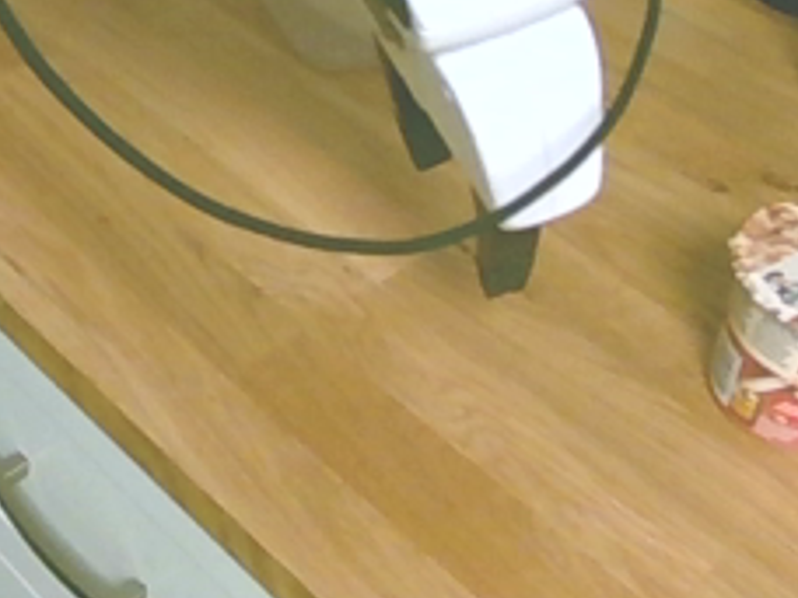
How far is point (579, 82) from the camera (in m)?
0.434
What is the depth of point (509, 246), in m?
0.538
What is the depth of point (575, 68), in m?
0.432
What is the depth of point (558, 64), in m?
0.431
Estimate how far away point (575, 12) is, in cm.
43.3
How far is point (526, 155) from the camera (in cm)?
44.3
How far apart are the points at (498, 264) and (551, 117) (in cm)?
12.2
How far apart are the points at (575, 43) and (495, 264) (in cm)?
13.9
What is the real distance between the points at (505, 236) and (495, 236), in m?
0.005
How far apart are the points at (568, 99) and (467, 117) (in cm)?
3.3
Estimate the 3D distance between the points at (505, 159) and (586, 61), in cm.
4.0
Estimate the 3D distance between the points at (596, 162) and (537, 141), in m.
0.026
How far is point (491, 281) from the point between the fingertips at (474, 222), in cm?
5.2
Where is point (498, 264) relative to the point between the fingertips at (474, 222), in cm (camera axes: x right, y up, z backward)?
0.0, -1.3, 5.8
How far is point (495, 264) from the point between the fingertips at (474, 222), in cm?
6.0
